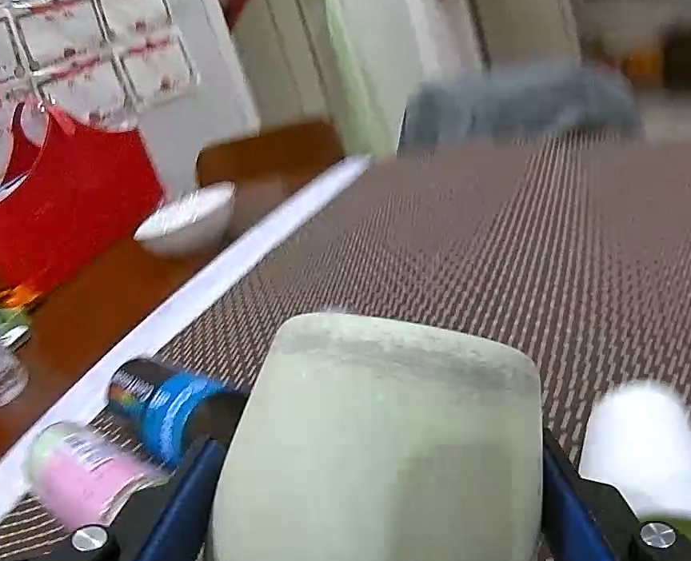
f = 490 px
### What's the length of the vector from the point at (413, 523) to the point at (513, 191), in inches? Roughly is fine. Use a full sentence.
In the real scene, the point at (413, 523) and the point at (513, 191) are separated by 21 inches, point to point.

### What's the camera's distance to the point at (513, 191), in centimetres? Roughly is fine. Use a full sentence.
The distance between the lens and the point at (513, 191) is 57 centimetres.

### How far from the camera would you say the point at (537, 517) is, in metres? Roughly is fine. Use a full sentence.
The distance from the camera to the point at (537, 517) is 0.08 metres.

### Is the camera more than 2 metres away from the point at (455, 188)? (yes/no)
No.

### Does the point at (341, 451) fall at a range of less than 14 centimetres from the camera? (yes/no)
Yes.

